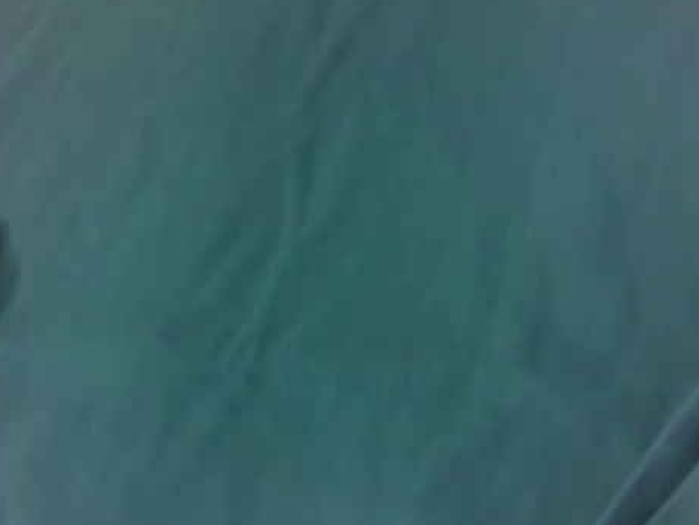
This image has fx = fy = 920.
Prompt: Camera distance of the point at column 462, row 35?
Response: around 35.1 centimeters

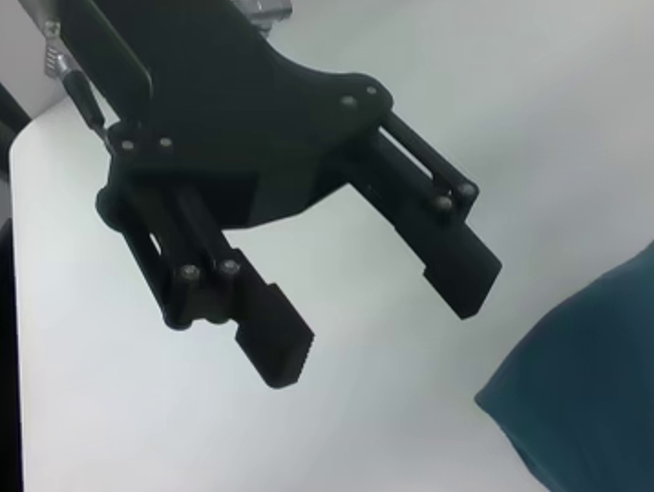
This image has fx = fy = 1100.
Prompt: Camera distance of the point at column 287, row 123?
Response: around 28.5 centimeters

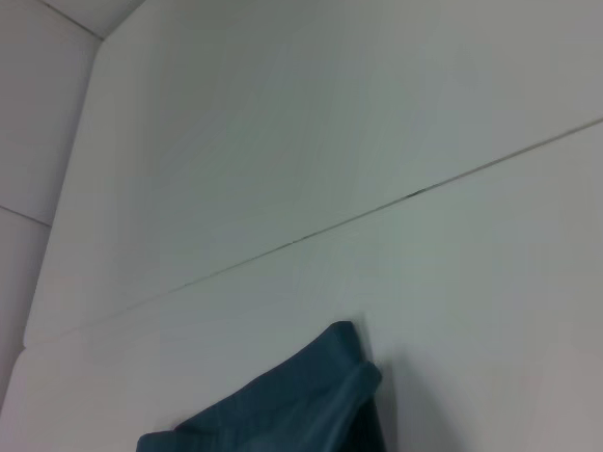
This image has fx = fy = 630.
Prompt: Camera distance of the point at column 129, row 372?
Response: around 66.9 centimeters

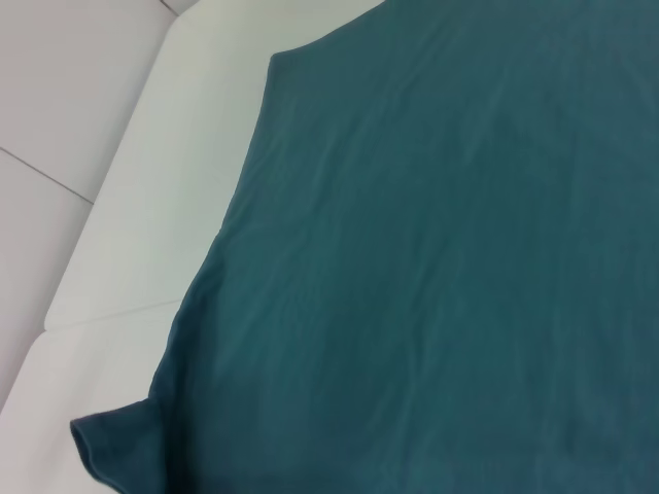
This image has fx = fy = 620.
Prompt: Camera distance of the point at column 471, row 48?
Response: around 50.8 centimeters

